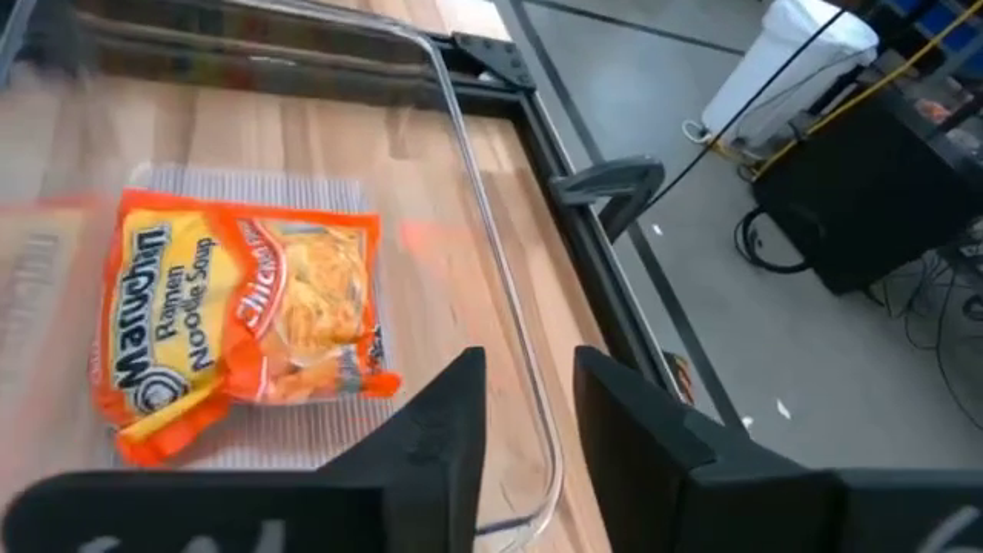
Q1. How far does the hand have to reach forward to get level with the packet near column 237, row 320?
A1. 79 millimetres from the fingertips.

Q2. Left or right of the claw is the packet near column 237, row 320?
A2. Left, that's it.

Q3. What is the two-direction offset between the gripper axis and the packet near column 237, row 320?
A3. The gripper should go 108 millimetres left and 27 millimetres down.

